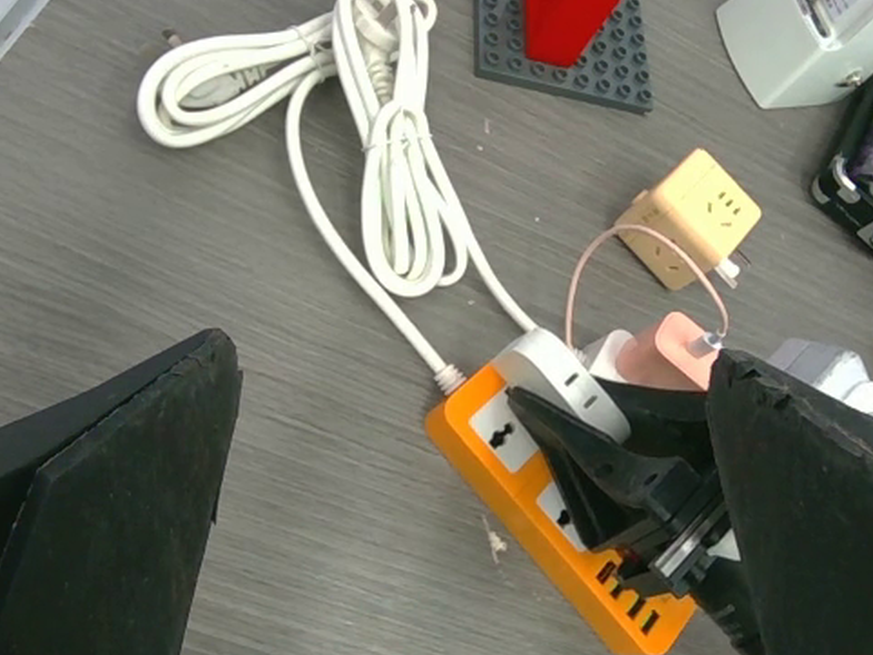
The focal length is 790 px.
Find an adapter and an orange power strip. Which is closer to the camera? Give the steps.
Adapter: at (696, 205), depth ≈ 45.3 cm
Orange power strip: at (636, 623), depth ≈ 37.9 cm
Comparison: 37.9 < 45.3
Closer: orange power strip
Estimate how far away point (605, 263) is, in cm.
48.4
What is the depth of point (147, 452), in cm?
10.8
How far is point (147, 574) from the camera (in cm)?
10.8
